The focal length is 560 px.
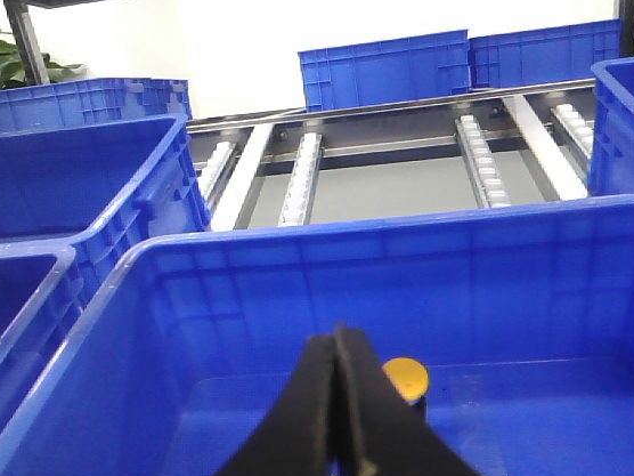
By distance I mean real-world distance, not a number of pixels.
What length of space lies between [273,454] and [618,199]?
41.4 centimetres

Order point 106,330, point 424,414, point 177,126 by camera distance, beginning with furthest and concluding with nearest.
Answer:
1. point 177,126
2. point 424,414
3. point 106,330

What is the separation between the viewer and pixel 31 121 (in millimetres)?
1519

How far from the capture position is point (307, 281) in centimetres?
47.4

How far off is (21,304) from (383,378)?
1.680 ft

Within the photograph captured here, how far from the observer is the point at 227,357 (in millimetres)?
531

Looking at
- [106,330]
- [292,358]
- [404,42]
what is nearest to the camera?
[106,330]

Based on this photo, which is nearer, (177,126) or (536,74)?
(177,126)

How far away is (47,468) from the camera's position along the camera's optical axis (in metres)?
0.335

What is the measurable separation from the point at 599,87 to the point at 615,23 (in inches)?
40.69

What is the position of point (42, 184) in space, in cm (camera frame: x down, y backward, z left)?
(-7.8, -82.2, 39.5)

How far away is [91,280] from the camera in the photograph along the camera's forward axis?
1.659ft

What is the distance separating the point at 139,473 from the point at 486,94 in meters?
0.859

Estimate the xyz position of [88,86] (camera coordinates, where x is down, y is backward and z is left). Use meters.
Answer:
(-0.389, -1.447, 0.585)

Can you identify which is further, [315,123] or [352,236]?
[315,123]

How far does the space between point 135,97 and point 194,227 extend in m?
0.936

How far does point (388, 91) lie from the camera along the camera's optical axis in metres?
1.341

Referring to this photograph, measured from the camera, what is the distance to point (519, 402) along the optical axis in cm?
46.4

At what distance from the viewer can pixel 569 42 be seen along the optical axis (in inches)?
58.99

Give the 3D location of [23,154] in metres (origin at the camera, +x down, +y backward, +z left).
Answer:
(-0.117, -0.799, 0.411)

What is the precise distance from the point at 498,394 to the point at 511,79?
1.286 metres

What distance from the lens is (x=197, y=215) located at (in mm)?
755

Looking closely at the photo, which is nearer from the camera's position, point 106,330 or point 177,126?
point 106,330
